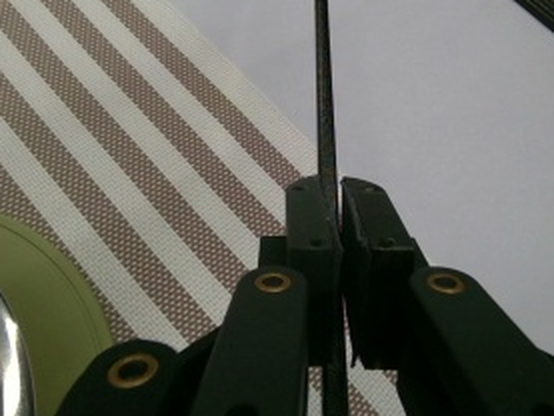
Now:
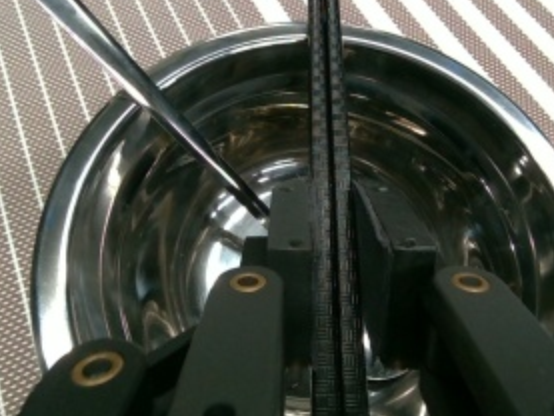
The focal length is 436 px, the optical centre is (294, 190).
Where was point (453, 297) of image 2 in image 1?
on the gripper
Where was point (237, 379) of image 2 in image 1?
on the gripper
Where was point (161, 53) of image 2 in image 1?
out of view
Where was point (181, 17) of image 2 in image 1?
out of view
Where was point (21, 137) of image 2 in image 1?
out of view
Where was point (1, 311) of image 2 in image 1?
out of view
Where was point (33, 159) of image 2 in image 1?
out of view
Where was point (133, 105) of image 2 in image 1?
out of view
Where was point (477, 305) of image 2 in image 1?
on the gripper
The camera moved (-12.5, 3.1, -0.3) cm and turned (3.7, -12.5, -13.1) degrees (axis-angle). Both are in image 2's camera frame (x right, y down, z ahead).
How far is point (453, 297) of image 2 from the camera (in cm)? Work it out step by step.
Same point in image 1: it moves with the camera, so can't triangulate
Estimated depth ≈ 6.7 cm
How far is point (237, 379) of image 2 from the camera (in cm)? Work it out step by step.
Same point in image 1: it moves with the camera, so can't triangulate
Estimated depth ≈ 5.2 cm
